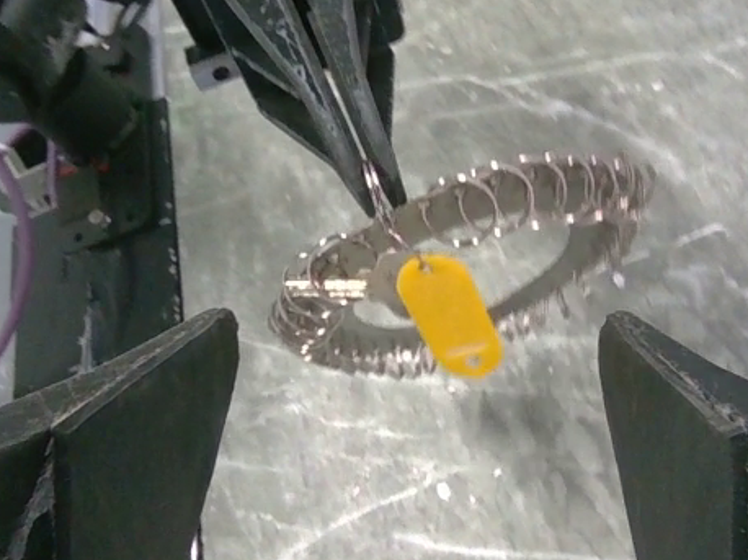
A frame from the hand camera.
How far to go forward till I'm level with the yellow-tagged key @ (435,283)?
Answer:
About 1.5 inches
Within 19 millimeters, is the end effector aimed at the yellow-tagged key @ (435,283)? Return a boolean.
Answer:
False
